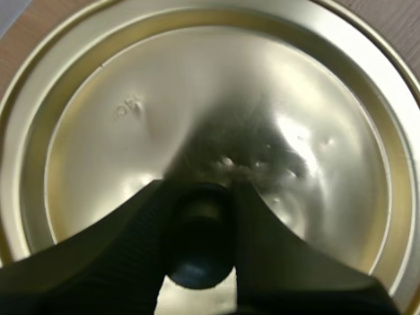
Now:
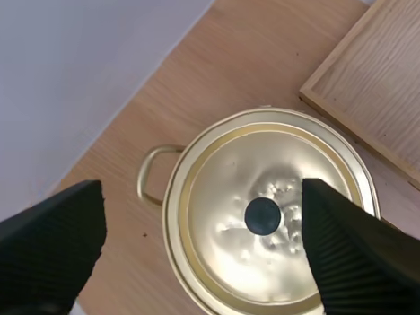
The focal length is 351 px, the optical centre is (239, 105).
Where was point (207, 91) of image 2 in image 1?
hidden
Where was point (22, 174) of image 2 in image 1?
out of view
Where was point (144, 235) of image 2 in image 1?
hidden
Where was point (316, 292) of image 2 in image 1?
hidden
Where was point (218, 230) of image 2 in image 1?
hidden
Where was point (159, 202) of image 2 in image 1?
hidden
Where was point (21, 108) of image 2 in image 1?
out of view
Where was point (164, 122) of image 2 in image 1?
hidden
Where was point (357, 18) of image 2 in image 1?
out of view
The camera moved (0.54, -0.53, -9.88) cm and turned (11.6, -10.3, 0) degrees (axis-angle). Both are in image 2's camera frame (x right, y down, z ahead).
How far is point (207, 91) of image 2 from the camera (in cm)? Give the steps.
Match in image 1: hidden, so can't triangulate
Depth ≈ 38.4 cm
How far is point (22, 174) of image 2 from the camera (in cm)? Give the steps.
Match in image 1: out of view, so can't triangulate
Depth ≈ 33.5 cm
